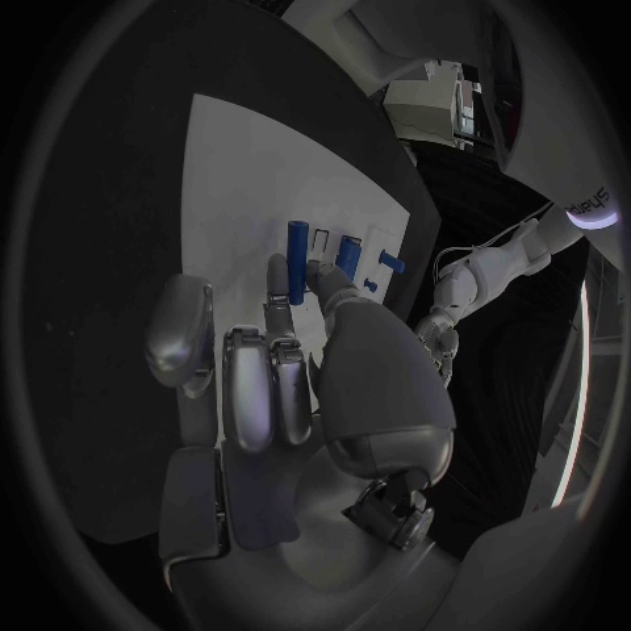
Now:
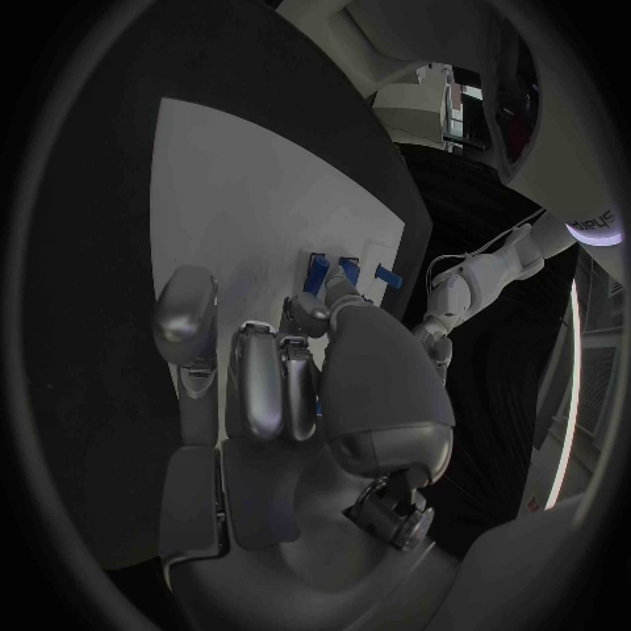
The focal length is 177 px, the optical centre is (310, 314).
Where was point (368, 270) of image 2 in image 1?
[372, 253]
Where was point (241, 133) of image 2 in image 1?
[262, 127]
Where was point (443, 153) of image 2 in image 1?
[454, 150]
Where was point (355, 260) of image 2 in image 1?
[358, 241]
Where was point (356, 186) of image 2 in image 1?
[361, 175]
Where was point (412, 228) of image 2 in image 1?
[418, 219]
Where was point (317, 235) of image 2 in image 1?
[325, 217]
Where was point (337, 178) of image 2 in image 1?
[343, 167]
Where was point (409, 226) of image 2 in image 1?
[415, 217]
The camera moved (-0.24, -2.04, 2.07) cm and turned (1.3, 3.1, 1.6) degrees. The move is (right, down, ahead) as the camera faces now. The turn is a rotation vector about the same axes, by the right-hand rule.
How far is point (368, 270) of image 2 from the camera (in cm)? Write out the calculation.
Same point in image 1: (372, 253)
Lens distortion: too large to triangulate
Estimated depth ≈ 25.4 cm
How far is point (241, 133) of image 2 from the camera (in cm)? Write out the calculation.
Same point in image 1: (262, 127)
Lens distortion: too large to triangulate
Estimated depth ≈ 8.1 cm
